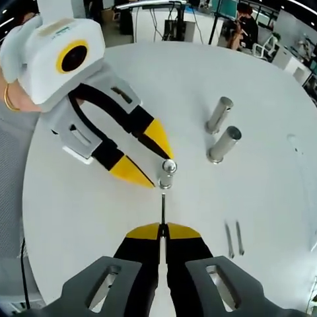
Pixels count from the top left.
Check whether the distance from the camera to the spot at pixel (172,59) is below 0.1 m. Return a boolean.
false

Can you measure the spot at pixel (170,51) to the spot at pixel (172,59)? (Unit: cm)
6.1 cm

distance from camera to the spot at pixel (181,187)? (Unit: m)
0.176 m

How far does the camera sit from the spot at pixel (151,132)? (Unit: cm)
13.4 cm

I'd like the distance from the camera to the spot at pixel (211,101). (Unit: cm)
24.1 cm

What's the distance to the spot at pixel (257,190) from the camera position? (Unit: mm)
174 mm

